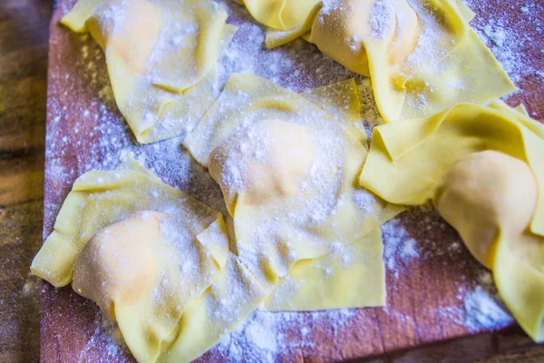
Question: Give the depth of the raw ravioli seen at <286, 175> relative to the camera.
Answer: Maybe 29.0 cm.

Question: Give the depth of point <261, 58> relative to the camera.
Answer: Maybe 33.7 cm.

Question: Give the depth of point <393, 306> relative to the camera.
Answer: Maybe 27.7 cm.

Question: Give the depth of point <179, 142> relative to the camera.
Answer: Maybe 32.8 cm.

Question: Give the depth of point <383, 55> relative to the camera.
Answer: Maybe 30.1 cm.

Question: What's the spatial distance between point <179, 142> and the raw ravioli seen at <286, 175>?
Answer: My estimate is 6.2 cm.

